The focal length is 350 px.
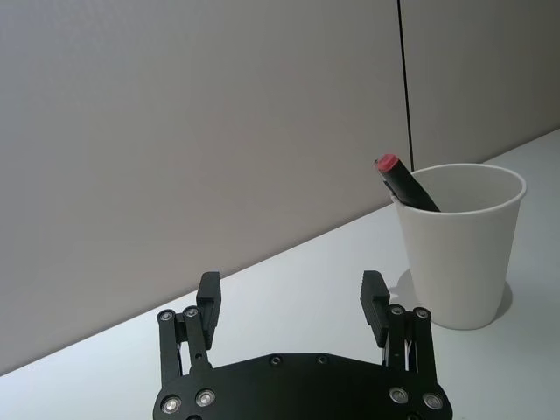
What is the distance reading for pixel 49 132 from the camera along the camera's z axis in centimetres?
30.7

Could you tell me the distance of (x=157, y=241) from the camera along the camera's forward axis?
37.9 centimetres

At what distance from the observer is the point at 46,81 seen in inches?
11.63

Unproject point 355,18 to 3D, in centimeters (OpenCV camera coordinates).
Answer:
(8.7, -22.0, 38.9)

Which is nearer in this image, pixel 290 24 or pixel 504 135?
pixel 290 24

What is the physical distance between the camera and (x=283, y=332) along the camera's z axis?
31.5 cm

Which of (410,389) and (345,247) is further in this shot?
(345,247)

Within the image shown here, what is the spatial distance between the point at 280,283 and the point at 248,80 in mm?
222

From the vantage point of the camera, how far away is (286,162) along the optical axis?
411mm

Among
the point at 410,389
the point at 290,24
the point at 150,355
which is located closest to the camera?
the point at 410,389

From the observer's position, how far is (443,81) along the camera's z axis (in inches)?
18.34

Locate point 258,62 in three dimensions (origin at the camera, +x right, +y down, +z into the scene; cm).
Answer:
(-2.2, -15.7, 36.1)

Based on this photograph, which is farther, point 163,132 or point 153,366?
point 163,132

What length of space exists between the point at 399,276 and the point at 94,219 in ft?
1.026

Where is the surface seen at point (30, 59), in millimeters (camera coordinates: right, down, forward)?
(-209, -129, 286)

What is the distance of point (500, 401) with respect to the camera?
217 mm

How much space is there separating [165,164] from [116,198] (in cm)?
6.0

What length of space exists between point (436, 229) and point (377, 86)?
26.4cm

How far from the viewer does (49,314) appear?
35.6 centimetres

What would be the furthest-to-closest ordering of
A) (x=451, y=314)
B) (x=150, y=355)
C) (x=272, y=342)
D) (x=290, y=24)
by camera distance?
(x=290, y=24) > (x=150, y=355) > (x=272, y=342) > (x=451, y=314)

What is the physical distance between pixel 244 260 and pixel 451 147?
1.143 ft

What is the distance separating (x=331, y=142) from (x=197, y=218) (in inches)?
7.34

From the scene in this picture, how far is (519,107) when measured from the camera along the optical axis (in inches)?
21.18
